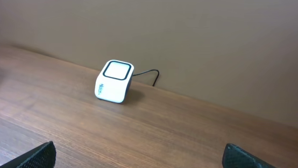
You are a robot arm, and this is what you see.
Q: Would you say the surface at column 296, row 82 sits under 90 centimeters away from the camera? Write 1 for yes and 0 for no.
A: 1
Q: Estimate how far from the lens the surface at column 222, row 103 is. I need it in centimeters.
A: 61.9 centimeters
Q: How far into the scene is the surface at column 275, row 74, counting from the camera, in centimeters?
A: 54.5 centimeters
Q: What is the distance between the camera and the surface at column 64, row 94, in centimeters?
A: 48.4 centimeters
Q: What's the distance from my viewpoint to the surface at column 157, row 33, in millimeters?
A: 594 millimeters
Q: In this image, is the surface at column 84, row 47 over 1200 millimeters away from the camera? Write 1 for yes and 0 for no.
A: 0
